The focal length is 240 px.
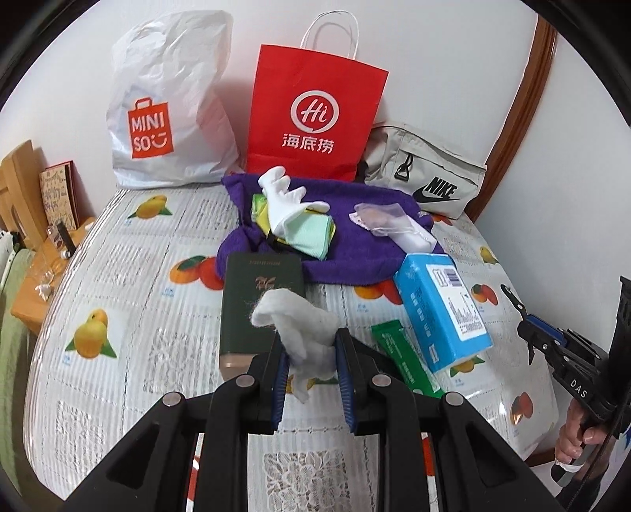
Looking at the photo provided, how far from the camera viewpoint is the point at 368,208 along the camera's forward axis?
42.6 centimetres

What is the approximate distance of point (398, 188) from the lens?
1.580 feet

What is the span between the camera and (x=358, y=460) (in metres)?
0.184

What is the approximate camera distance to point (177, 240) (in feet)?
1.014

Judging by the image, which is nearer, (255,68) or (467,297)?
(467,297)

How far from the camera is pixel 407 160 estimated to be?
0.449m

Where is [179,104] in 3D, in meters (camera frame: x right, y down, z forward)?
(-0.192, -0.246, 0.248)

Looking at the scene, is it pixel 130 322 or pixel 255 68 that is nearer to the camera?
pixel 130 322

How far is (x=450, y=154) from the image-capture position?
44.8 centimetres

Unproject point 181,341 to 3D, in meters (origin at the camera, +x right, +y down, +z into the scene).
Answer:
(-0.139, 0.073, 0.225)

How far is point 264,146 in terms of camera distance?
0.410 metres

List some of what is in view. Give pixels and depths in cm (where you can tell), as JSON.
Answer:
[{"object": "white cotton wad", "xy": [303, 331]}, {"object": "white glove", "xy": [284, 201], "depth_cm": 30.7}, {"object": "table", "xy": [117, 276], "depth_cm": 24.6}, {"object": "purple towel", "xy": [346, 256]}]

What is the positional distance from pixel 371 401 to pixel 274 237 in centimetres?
26.1

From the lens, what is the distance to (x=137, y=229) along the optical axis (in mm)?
304

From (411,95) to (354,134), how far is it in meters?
0.240

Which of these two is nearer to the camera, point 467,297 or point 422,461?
point 422,461

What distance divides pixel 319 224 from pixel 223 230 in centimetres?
14.3

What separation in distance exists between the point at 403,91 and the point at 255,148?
15.08 inches
